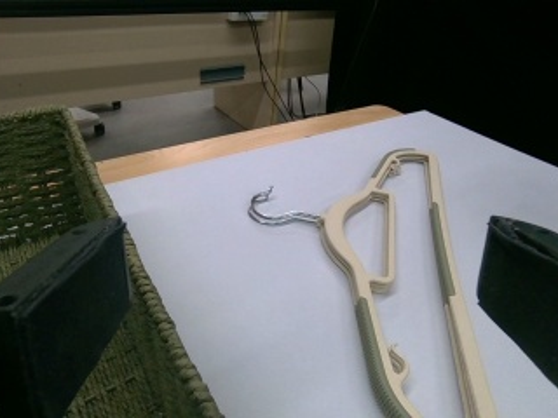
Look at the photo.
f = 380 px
**Where along the depth axis is the spot at pixel (278, 251), counting from the camera?**
0.365 metres

**Where along the depth axis is the spot at pixel (34, 145), counting from the camera?**
0.302 metres

**Where along the depth axis is the spot at pixel (157, 103), counting from the camera?**
2.223 metres

